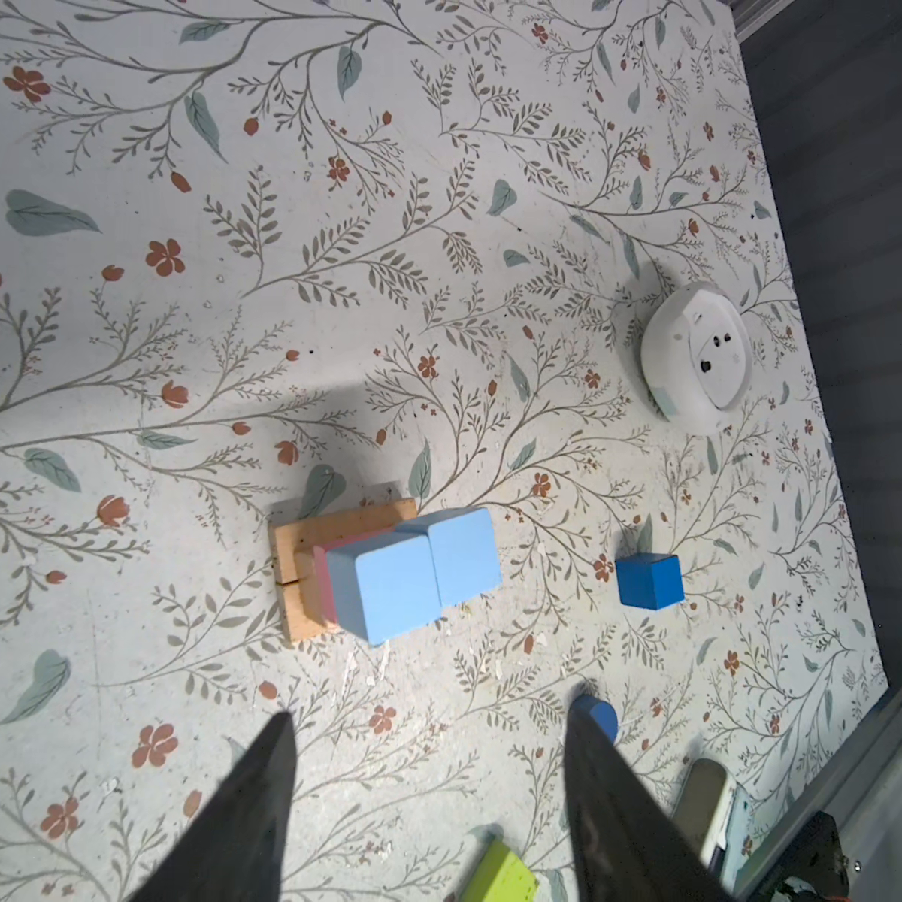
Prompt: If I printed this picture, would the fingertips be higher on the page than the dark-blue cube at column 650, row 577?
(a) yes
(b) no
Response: b

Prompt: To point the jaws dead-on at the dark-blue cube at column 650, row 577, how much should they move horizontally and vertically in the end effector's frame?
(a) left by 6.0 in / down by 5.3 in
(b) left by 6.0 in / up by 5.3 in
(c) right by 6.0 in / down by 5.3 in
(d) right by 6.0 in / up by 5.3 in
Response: c

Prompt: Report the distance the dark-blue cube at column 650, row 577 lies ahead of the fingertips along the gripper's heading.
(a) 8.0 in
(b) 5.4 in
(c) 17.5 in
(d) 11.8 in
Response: a

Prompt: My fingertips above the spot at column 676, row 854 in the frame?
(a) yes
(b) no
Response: a

